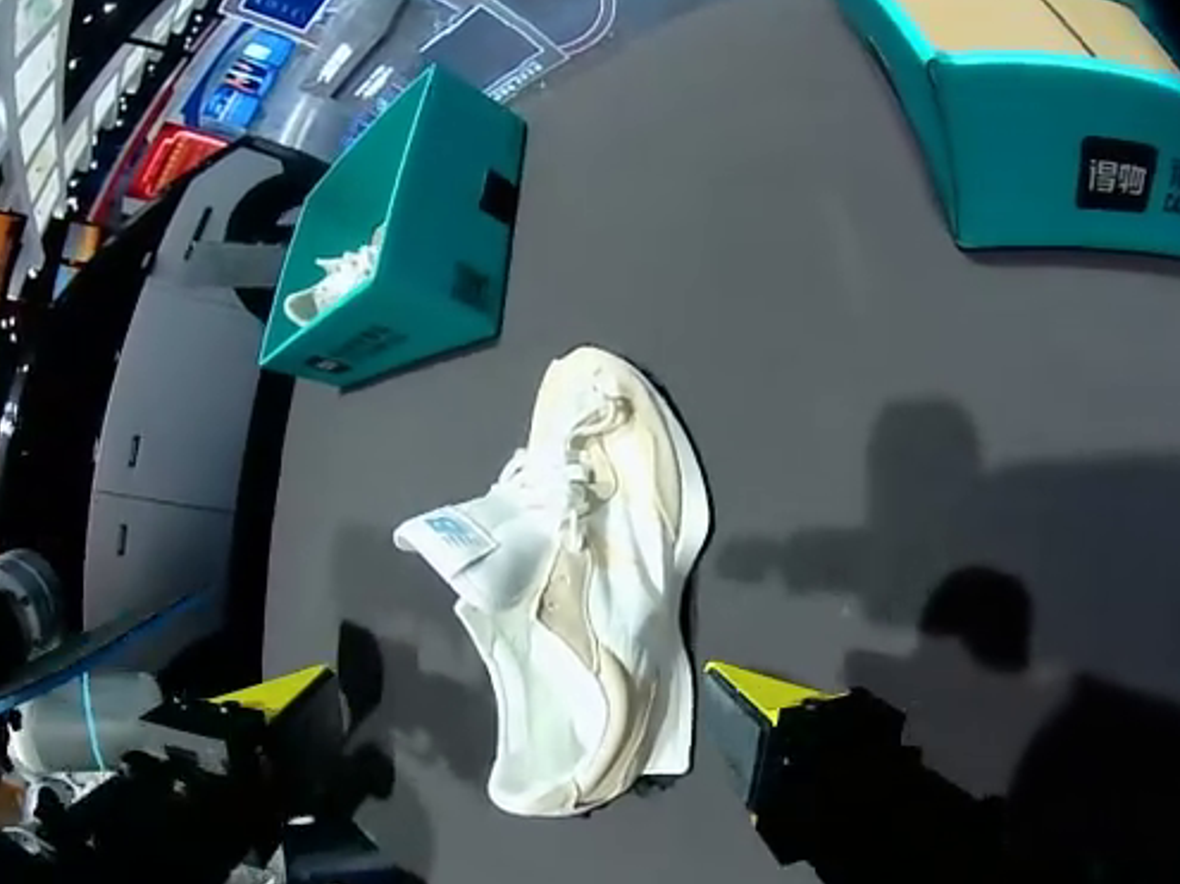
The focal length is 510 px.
Input: Toward the shoe tongue at 487,546 in the image: is the shoebox at 427,182 moved up or down?
A) down B) up
Output: A
Input: I'm curious, is the shoe tongue at 487,546 narrower than 10 centimeters?
A) No B) Yes
Output: B
Input: The shoe tongue at 487,546 doesn't move, so does the shoebox at 427,182 have to travel farther from the camera or closer to the camera to get to it?
A) farther B) closer
Output: B
